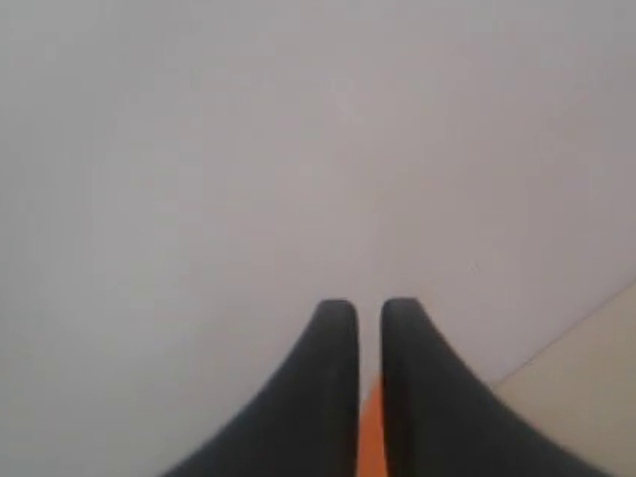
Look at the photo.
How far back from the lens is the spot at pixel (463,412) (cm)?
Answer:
roughly 7.9 cm
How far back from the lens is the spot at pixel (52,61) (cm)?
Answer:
roughly 33.8 cm
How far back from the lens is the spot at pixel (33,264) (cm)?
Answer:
roughly 37.4 cm
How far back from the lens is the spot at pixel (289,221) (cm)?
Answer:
roughly 41.6 cm
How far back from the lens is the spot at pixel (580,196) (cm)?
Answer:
roughly 49.1 cm
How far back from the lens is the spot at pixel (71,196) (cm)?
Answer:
roughly 36.7 cm
